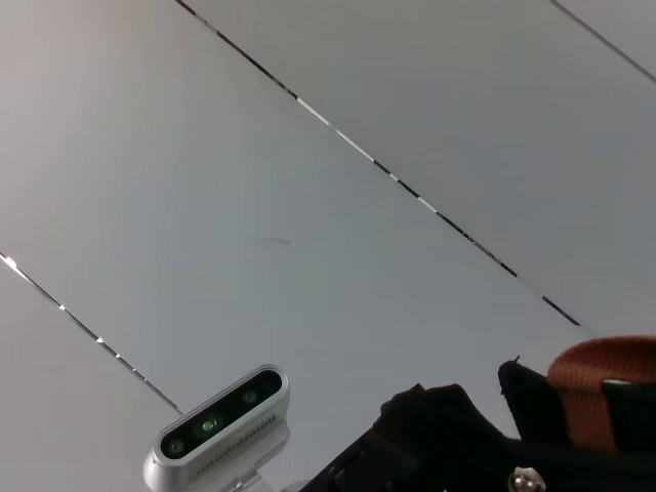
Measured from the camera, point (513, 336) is 778 millimeters away.
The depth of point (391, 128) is 744 millimeters.
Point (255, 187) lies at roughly 776 millimeters from the camera.
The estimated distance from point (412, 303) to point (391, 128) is 217 millimeters.
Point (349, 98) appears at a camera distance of 750 millimeters.
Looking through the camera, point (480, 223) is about 767 millimeters away.
